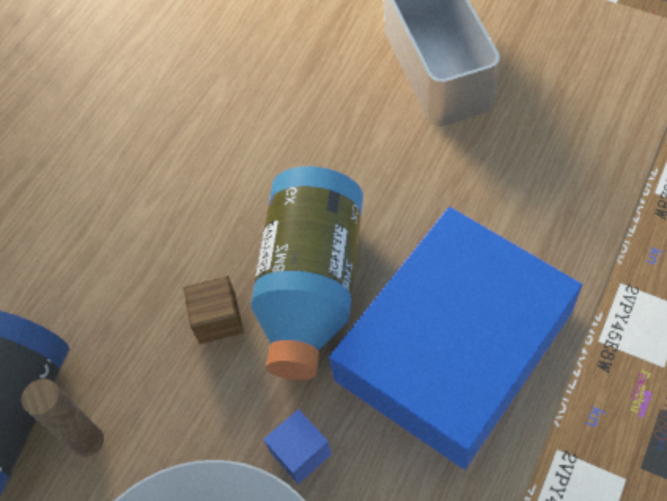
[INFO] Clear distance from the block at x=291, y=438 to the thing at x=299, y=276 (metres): 0.022
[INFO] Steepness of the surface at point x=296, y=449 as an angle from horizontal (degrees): 0
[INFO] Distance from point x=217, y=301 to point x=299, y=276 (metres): 0.063
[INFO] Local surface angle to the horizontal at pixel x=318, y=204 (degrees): 13
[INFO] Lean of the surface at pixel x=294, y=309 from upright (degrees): 55
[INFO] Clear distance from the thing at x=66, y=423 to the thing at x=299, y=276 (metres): 0.107
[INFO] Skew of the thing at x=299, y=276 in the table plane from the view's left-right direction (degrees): 83
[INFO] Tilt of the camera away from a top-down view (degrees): 30
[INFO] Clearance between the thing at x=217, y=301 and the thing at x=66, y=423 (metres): 0.078
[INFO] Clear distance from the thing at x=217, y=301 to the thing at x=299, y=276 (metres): 0.010
